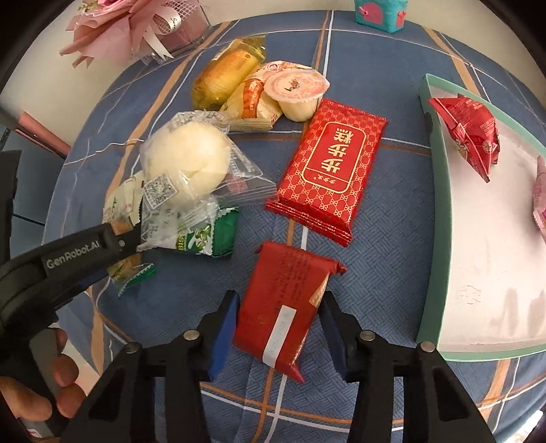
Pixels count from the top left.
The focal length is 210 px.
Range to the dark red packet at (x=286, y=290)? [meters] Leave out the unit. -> 0.108
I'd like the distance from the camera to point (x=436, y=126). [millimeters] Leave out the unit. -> 106
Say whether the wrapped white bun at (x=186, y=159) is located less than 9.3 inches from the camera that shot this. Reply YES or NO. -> YES.
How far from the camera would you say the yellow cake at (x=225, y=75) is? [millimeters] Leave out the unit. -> 141
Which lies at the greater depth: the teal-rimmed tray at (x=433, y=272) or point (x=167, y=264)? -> point (x=167, y=264)
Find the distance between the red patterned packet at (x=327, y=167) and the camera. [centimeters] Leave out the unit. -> 13.1
